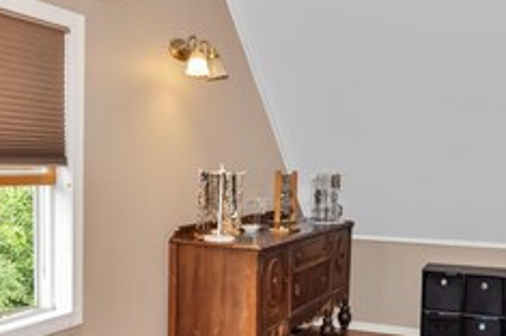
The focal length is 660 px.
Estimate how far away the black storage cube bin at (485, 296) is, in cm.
478.1
